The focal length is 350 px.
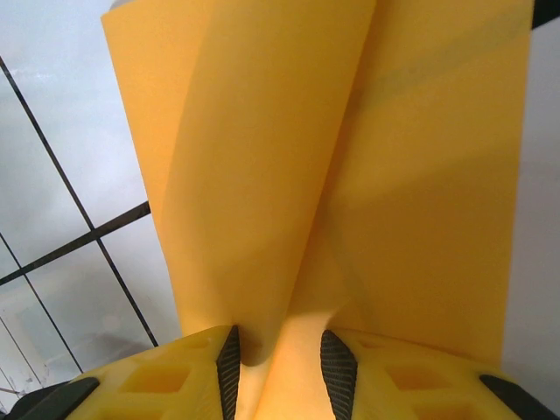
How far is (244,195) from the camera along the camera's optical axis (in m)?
0.09

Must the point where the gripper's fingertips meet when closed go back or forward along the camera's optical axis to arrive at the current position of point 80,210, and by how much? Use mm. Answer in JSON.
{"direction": "forward", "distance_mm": 41}

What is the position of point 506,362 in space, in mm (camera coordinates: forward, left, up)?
(68, -45, -30)

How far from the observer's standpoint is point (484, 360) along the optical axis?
0.230 ft

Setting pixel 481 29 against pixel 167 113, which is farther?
pixel 167 113

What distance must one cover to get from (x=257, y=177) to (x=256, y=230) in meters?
0.01

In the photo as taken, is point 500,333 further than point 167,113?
No

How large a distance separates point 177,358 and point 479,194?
0.07 metres

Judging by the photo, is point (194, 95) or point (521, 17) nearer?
point (521, 17)

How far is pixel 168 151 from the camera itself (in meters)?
0.10

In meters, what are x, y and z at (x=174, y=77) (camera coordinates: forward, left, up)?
(0.084, 0.026, 0.033)

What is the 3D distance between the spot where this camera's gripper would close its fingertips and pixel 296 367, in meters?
0.01

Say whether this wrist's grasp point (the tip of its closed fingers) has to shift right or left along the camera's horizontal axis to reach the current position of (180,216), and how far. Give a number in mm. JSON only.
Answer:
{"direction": "left", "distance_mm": 31}

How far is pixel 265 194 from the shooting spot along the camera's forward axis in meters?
0.08

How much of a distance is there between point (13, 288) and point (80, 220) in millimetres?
126

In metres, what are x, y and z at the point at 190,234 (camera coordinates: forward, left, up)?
(0.102, 0.026, -0.006)

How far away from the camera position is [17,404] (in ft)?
0.44

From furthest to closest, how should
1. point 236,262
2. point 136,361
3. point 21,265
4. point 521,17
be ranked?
point 21,265, point 236,262, point 136,361, point 521,17

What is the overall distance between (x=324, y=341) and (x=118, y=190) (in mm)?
82

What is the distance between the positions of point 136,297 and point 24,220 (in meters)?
0.08

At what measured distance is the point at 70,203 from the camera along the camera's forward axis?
0.447 ft

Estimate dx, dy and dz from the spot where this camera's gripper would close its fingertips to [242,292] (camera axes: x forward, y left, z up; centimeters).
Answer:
(0.4, 1.2, 1.2)

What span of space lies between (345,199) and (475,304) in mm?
32

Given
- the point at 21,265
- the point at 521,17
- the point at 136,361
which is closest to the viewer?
the point at 521,17

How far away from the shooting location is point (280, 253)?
8.6cm

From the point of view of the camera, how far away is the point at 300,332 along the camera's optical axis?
9.3cm

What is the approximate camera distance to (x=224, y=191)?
0.09m
